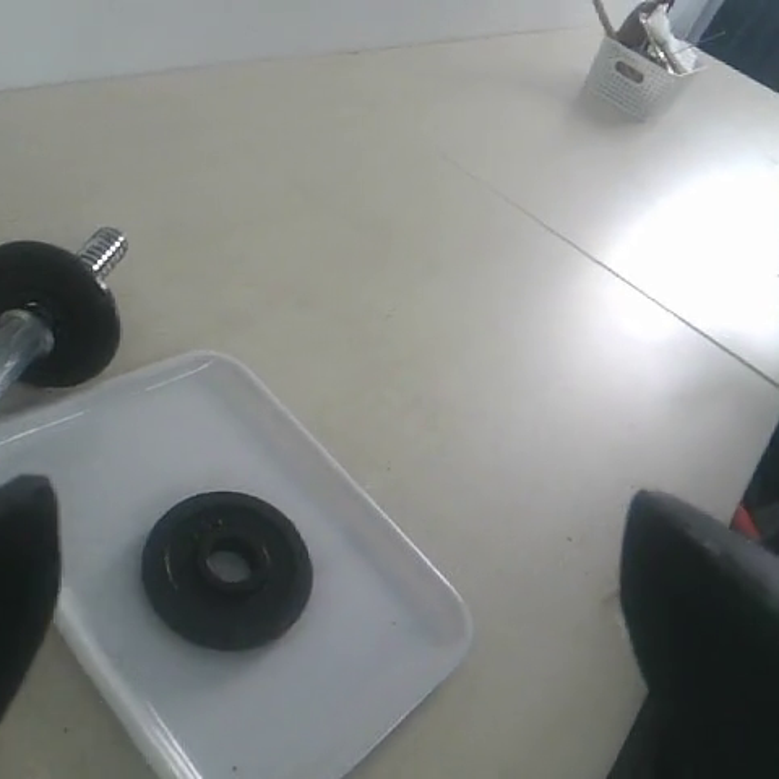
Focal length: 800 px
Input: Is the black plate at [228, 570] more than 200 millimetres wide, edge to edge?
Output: nope
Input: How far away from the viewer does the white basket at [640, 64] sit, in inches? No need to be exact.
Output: 48 inches
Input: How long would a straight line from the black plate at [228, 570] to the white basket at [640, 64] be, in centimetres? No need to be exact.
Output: 108 centimetres
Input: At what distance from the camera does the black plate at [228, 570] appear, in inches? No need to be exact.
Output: 17 inches
